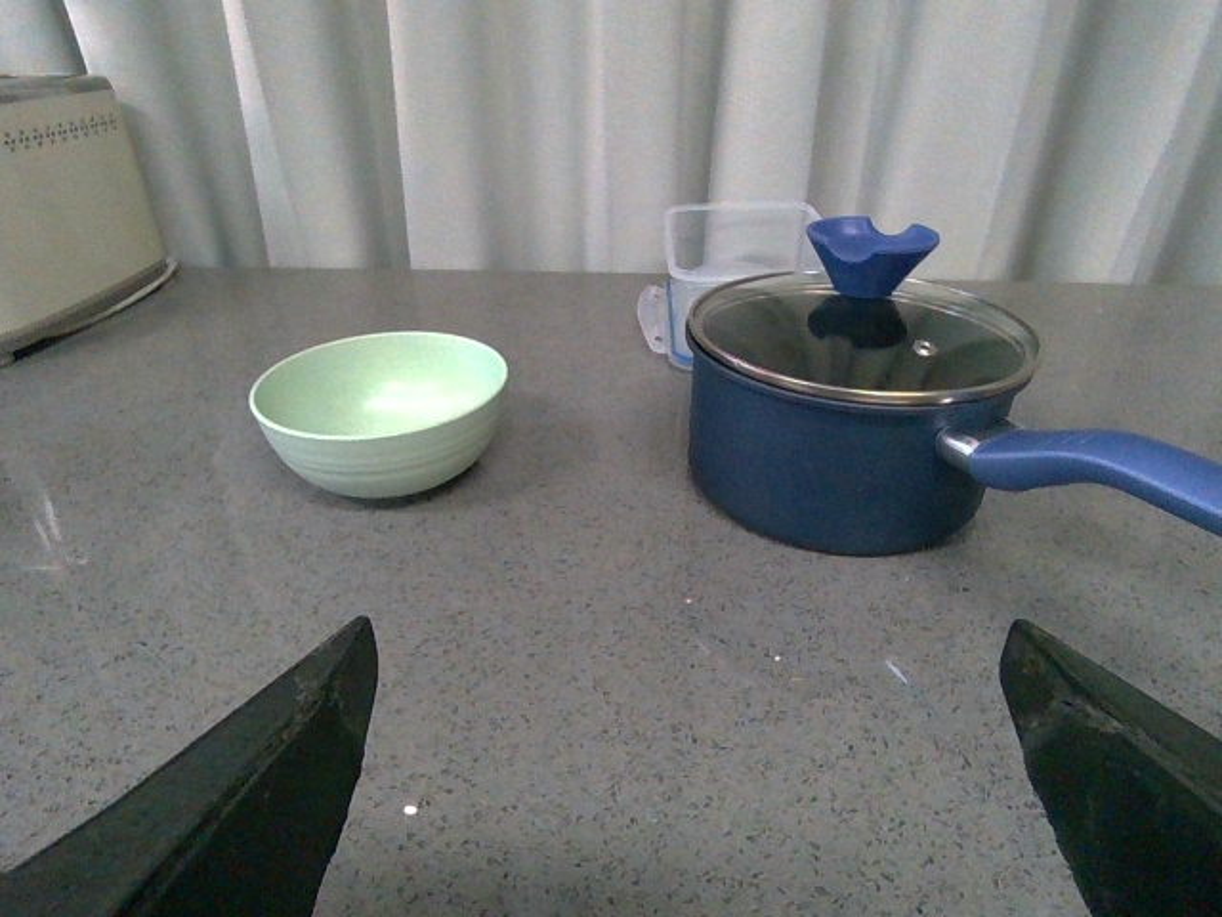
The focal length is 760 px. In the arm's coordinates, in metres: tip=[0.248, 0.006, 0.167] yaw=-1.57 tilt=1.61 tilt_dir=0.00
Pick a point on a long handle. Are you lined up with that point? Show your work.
Long handle: pixel (1087, 465)
Where the gripper would land if it went straight down: below the image
Offset right in the image ~ 0.161 m
Offset up in the image ~ 0.163 m
Image right, in the arm's axes = (cos(yaw), sin(yaw)) = (cos(-1.57), sin(-1.57)) = (0.001, -1.000)
Image up, in the arm's axes = (-sin(yaw), cos(yaw)) = (1.000, 0.001)
Move = offset right * image right + offset up * image up = 0.161 * (0.001, -1.000) + 0.163 * (1.000, 0.001) = (0.163, -0.161) m
New position = tip + move = (0.248, 0.006) + (0.163, -0.161) = (0.411, -0.155) m
Length of the move = sqrt(0.163**2 + (-0.161)**2) = 0.229 m
Lined up (within 0.02 m)? 0.229 >= 0.02, so no
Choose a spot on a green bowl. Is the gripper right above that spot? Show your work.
Green bowl: pixel (379, 409)
Where the gripper would land if it went straight down: below the image
Offset right in the image ~ -0.156 m
Offset up in the image ~ 0.352 m
Image right, in the arm's axes = (cos(yaw), sin(yaw)) = (cos(-1.57), sin(-1.57)) = (0.001, -1.000)
Image up, in the arm's axes = (-sin(yaw), cos(yaw)) = (1.000, 0.001)
Move = offset right * image right + offset up * image up = -0.156 * (0.001, -1.000) + 0.352 * (1.000, 0.001) = (0.352, 0.156) m
New position = tip + move = (0.248, 0.006) + (0.352, 0.156) = (0.600, 0.162) m
Length of the move = sqrt(0.352**2 + 0.156**2) = 0.385 m
Lined up (within 0.02 m)? 0.385 >= 0.02, so no
